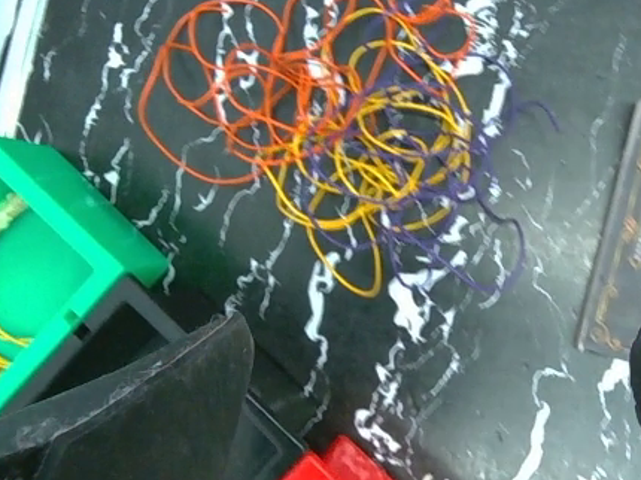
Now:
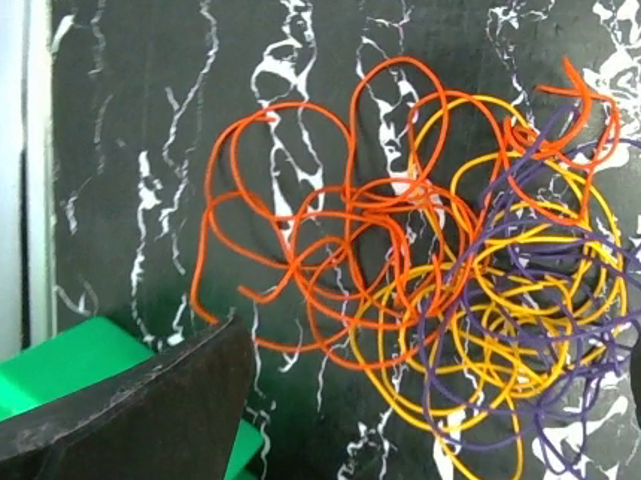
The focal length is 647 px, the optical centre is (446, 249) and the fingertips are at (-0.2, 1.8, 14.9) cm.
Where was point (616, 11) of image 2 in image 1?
out of view
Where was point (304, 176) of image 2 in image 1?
[243, 56]
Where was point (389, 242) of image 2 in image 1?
[298, 110]
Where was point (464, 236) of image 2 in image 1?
[354, 97]
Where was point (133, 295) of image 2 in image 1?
[84, 136]
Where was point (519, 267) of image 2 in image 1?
[392, 124]
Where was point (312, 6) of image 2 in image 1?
out of view
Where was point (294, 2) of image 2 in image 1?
out of view
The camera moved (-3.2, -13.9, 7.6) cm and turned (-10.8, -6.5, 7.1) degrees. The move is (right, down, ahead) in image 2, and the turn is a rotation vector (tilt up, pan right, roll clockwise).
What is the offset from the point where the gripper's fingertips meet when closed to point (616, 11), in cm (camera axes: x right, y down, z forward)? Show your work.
Match in image 1: out of view, so can't triangulate
Estimated depth ≈ 25.6 cm
Right of the camera = (x - centre x) × depth / focal length = (616 - 446) × 25.6 / 647 = 6.7 cm
Down from the camera = (y - centre y) × depth / focal length = (11 - 249) × 25.6 / 647 = -9.4 cm
Offset = (right, down, depth) - fingertips = (6.7, -9.4, 25.6) - (-0.2, 1.8, 14.9) = (6.9, -11.2, 10.7) cm
Between the fingers? no
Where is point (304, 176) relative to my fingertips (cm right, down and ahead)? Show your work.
Match in image 1: (243, 56)
Lens distortion: small
With the camera's turn undone = (243, 56) rotated by (10.8, 6.5, -7.1) degrees = (279, -53)
Shift in y = -53 - 176 = -229 px
Pixels from centre = -53 - 249 = -302 px
Depth = (focal length × move down - pixels from centre × move ahead) / shift = (647 × (-13.9) - (-302) × 7.6) / (-229) = (-8993.3 - (-2295.2)) / (-229) = -6698.1 / (-229) = 29.2 cm
Right of the camera = (x - centre x) × depth / focal length = (304 - 446) × 29.2 / 647 = -6.4 cm
Down from the camera = (y - centre y) × depth / focal length = (176 - 249) × 29.2 / 647 = -3.3 cm
Offset = (right, down, depth) - fingertips = (-6.4, -3.3, 29.2) - (-0.2, 1.8, 14.9) = (-6.2, -5.1, 14.3) cm
Between the fingers? no
